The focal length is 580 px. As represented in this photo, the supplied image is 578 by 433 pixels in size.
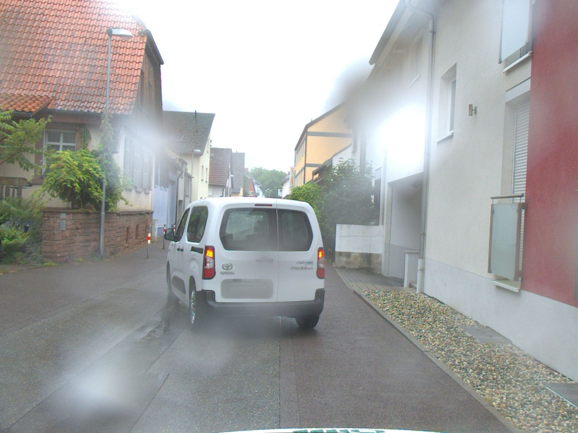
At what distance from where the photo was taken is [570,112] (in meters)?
6.22

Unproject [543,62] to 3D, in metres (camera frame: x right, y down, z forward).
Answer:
(3.08, -1.77, 6.95)

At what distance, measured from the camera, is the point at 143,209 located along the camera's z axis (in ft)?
78.5

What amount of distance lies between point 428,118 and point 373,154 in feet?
32.0

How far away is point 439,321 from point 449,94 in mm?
5091

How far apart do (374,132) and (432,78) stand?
32.2 ft

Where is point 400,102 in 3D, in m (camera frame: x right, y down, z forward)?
(3.26, -3.20, 17.02)

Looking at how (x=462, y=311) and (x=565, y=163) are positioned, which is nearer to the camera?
(x=565, y=163)

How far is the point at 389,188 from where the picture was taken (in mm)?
18292

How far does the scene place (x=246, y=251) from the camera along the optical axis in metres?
7.43

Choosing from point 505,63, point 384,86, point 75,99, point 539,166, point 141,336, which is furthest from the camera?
point 384,86

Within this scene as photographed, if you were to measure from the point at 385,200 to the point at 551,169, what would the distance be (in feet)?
39.9

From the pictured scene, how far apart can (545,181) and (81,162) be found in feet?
41.0

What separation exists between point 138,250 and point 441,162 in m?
13.5

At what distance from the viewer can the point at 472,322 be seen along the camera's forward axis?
347 inches

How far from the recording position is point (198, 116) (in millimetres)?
59096

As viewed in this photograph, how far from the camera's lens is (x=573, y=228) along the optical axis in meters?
6.08

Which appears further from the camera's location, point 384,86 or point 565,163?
point 384,86

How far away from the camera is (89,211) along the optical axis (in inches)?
646

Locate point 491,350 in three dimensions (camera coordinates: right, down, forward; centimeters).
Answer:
(249, 157, 711)

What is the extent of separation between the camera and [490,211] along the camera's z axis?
8752mm

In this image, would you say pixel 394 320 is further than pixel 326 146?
No

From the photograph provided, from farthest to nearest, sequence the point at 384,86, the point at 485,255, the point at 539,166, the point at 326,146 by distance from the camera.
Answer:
the point at 326,146 > the point at 384,86 > the point at 485,255 > the point at 539,166
